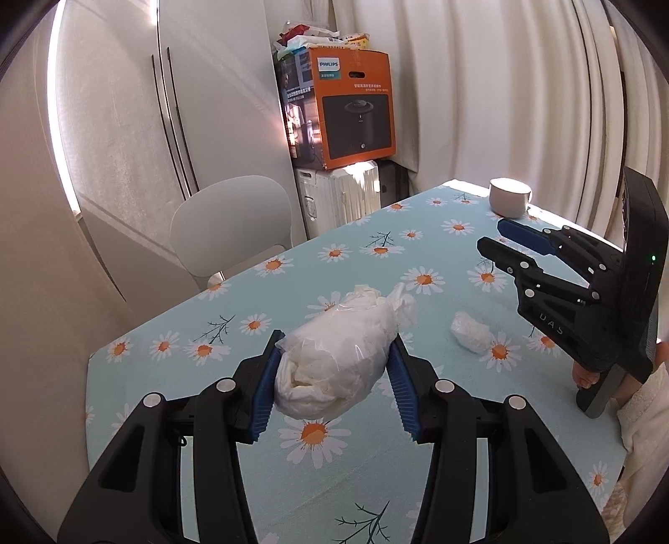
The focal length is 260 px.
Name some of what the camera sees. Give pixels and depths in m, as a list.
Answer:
- table (418, 481): 0.145 m
- bag (335, 368): 0.088 m

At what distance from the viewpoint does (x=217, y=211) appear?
702 mm

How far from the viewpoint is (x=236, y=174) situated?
39.60 inches

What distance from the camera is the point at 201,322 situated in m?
0.33

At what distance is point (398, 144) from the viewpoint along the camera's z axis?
1.20 metres

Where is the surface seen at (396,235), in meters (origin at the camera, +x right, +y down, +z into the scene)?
(0.111, -0.065, 0.450)

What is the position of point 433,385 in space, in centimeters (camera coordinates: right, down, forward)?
(3.2, 3.6, 7.3)

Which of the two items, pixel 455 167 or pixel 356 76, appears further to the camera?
pixel 455 167

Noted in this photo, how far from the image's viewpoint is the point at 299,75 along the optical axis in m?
0.80

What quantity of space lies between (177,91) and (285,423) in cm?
111.5

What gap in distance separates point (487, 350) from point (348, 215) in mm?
938

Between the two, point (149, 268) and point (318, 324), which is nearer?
point (318, 324)

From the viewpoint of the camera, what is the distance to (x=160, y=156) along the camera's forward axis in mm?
773

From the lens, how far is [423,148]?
1.07 meters

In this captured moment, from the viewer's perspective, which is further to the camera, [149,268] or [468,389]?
[149,268]

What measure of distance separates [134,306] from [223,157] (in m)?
0.78

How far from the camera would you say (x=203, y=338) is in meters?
0.30

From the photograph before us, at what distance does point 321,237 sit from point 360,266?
12.0 centimetres
